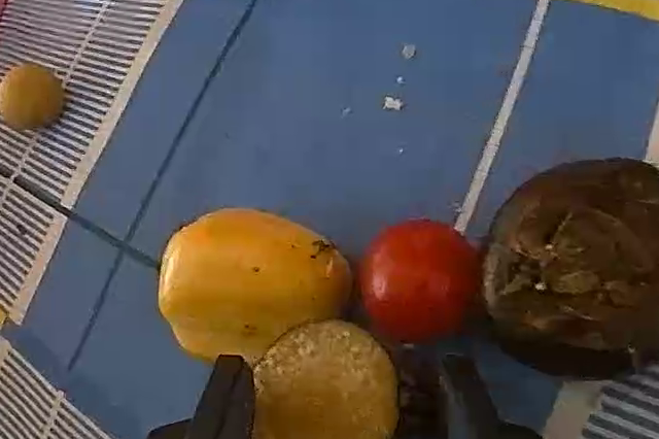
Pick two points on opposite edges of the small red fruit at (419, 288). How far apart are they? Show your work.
True span ≈ 2.5 cm
Opposite edges: (419, 218), (419, 342)
Span in pixels = 342 − 218 = 124 px
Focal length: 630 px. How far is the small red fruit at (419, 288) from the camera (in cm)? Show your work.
Depth = focal length × true span ÷ span in pixels = 630 × 2.5 ÷ 124 = 12.7 cm
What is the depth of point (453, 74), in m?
0.16
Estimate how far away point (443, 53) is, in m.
0.16
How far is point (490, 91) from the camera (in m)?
0.15
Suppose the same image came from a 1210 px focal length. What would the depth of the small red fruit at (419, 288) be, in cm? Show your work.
Depth = focal length × true span ÷ span in pixels = 1210 × 2.5 ÷ 124 = 24.4 cm
